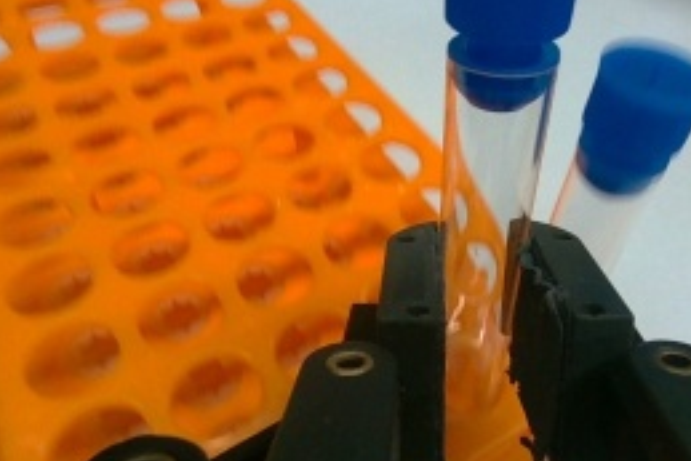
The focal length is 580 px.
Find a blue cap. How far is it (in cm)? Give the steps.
Pixel: (654, 86)
Edge pixels: (618, 193), (667, 46)
Size in the image = sqrt((667 - 618)**2 + (193 - 46)**2) = 155 px
Physical size ~ 2.2 cm
Depth = focal length * physical size / size in the image = 580 * 2.2 / 155 = 8.2 cm
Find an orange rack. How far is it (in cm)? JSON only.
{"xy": [185, 166], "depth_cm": 16.2}
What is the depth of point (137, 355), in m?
0.122
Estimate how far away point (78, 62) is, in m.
0.193
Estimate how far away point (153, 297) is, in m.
0.132
